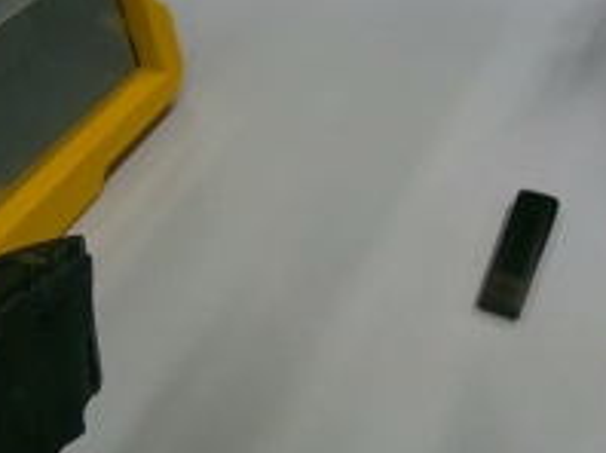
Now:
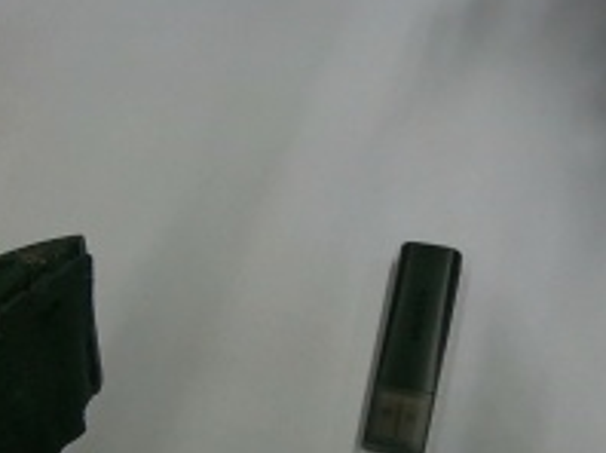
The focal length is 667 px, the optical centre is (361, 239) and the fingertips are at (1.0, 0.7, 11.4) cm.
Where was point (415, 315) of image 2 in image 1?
[524, 233]
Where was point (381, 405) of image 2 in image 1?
[494, 282]
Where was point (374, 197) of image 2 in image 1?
[502, 161]
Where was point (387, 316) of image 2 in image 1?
[503, 234]
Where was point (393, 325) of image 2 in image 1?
[507, 240]
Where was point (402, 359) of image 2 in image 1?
[512, 257]
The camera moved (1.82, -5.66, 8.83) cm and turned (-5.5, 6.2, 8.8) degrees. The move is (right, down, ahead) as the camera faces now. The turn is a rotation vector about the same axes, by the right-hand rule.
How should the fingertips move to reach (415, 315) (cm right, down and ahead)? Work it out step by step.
Same point in image 1: (524, 233)
Lens distortion: small
With the camera's turn undone = (524, 233) rotated by (5.5, -6.2, -8.8) degrees = (443, 151)
Shift in y = 151 - 315 = -164 px
Pixels from centre = 151 - 239 = -88 px
Depth = (focal length * move down - pixels from centre * move ahead) / shift = (667 * (-5.66) - (-88) * 8.83) / (-164) = (-3775.22 - (-777.04)) / (-164) = -2998.18 / (-164) = 18.3 cm
Right of the camera = (x - centre x) * depth / focal length = (415 - 361) * 18.3 / 667 = 1.5 cm
Down from the camera = (y - centre y) * depth / focal length = (315 - 239) * 18.3 / 667 = 2.1 cm
From the fingertips = (right, down, depth) - fingertips = (1.5, 2.1, 18.3) - (1.0, 0.7, 11.4) = (0.5, 1.4, 6.9) cm
Between the fingers? no
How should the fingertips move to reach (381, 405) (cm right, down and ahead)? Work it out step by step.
Same point in image 1: (494, 282)
Lens distortion: small
With the camera's turn undone = (494, 282) rotated by (5.5, -6.2, -8.8) degrees = (420, 203)
Shift in y = 203 - 405 = -202 px
Pixels from centre = 203 - 239 = -36 px
Depth = (focal length * move down - pixels from centre * move ahead) / shift = (667 * (-5.66) - (-36) * 8.83) / (-202) = (-3775.22 - (-317.88)) / (-202) = -3457.34 / (-202) = 17.1 cm
Right of the camera = (x - centre x) * depth / focal length = (381 - 361) * 17.1 / 667 = 0.5 cm
Down from the camera = (y - centre y) * depth / focal length = (405 - 239) * 17.1 / 667 = 4.3 cm
From the fingertips = (right, down, depth) - fingertips = (0.5, 4.3, 17.1) - (1.0, 0.7, 11.4) = (-0.5, 3.6, 5.7) cm
Between the fingers? no
